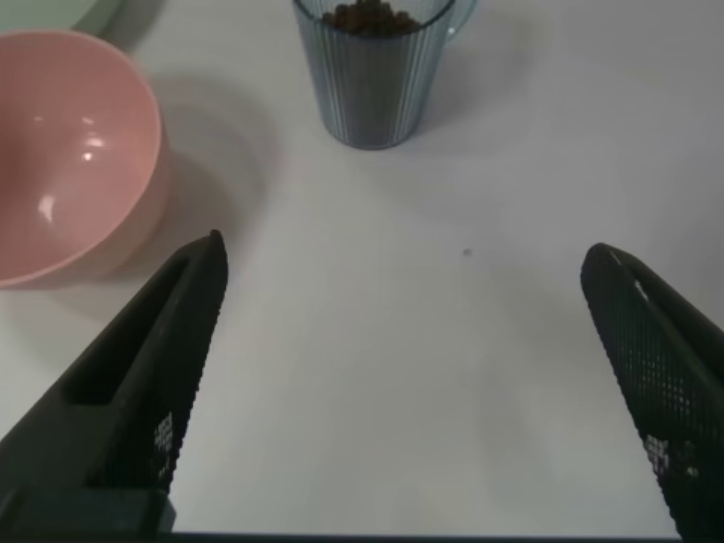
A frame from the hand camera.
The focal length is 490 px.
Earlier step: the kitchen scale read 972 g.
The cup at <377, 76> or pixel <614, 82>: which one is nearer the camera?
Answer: the cup at <377, 76>
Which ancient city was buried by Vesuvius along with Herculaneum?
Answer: Pompeii
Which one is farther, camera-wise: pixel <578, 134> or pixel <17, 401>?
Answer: pixel <578, 134>
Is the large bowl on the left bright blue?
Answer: No, the large bowl on the left is pink.
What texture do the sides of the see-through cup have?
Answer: Its sides have vertical ribs.
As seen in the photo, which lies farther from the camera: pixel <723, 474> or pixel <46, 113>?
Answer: pixel <46, 113>
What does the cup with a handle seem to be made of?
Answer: It seems to be made of clear, tinted plastic or glass.
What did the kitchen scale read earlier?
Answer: 972 g
